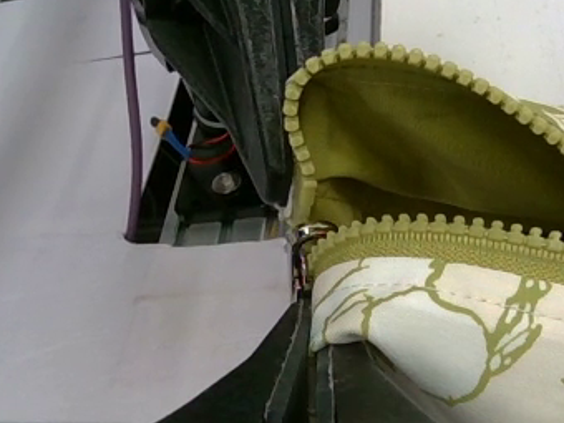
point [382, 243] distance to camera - 124 mm
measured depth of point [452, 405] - 112 mm
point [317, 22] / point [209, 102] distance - 42 mm
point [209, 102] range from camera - 184 mm
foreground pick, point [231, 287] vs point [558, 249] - point [558, 249]
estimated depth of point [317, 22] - 156 mm
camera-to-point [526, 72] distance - 448 mm
